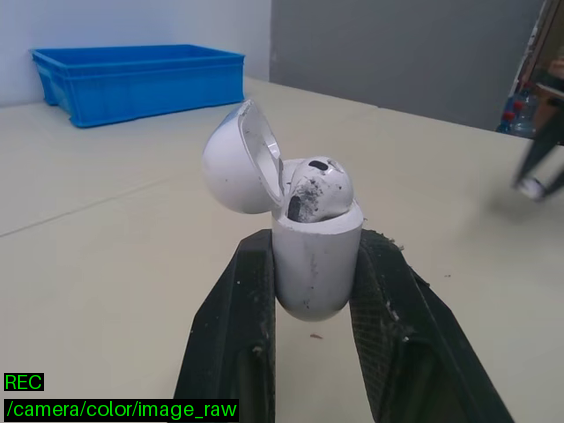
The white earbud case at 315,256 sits 7.1 cm from the camera.
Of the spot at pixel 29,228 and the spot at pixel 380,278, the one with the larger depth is the spot at pixel 29,228.
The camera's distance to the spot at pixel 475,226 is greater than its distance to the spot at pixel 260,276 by 22.9 cm.
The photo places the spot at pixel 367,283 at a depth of 7.0 cm.
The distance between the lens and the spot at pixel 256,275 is 6.8 cm.
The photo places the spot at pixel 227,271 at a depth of 7.1 cm.
